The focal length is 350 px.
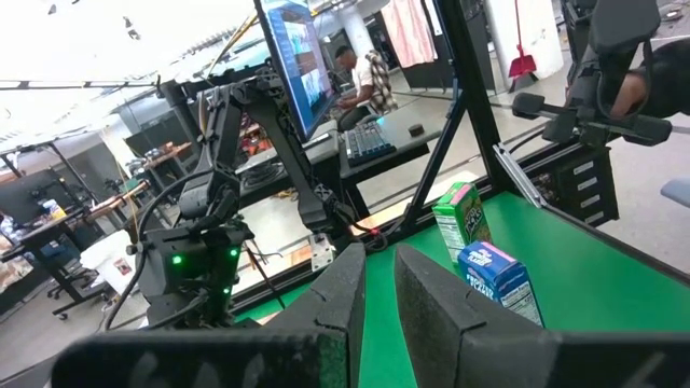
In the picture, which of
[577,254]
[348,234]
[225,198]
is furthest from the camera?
[348,234]

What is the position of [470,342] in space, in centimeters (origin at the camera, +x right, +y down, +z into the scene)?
(1.9, 2.3, 5.5)

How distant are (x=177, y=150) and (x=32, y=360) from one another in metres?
2.67

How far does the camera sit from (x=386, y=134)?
51.14 inches

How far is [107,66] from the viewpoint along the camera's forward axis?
12.719ft

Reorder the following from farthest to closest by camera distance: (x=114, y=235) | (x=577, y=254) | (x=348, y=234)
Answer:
(x=114, y=235) → (x=348, y=234) → (x=577, y=254)

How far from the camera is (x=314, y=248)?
0.83m

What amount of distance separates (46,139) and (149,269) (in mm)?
4659

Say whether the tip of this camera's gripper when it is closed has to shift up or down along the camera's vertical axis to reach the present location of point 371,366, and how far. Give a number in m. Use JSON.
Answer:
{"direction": "down", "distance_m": 0.215}

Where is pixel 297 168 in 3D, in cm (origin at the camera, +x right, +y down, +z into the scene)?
(-9.7, -5.4, 66.4)

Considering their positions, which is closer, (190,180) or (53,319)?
(190,180)

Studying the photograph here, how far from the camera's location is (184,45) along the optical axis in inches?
158.10

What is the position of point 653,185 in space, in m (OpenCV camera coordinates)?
(1.671, -0.062, 1.888)

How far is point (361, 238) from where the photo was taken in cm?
78.0

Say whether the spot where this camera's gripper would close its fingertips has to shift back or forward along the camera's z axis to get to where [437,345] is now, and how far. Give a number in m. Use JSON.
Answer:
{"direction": "back", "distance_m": 0.040}

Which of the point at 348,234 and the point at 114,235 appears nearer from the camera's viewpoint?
the point at 348,234

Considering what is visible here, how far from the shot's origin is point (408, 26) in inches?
179.07

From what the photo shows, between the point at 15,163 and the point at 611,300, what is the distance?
5.02m

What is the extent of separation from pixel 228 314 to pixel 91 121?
478.4cm

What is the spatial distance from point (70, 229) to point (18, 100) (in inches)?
57.20

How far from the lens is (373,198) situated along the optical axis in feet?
10.27

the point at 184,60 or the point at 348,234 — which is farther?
the point at 184,60

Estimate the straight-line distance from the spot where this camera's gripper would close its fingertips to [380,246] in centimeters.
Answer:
63.9

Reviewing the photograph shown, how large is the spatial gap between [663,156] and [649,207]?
1.826ft

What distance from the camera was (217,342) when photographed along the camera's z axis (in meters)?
0.04

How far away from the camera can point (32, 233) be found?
3410 millimetres

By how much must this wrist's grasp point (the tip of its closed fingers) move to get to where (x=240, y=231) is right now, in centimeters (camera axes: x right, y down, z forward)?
(-16.0, 2.8, 37.8)
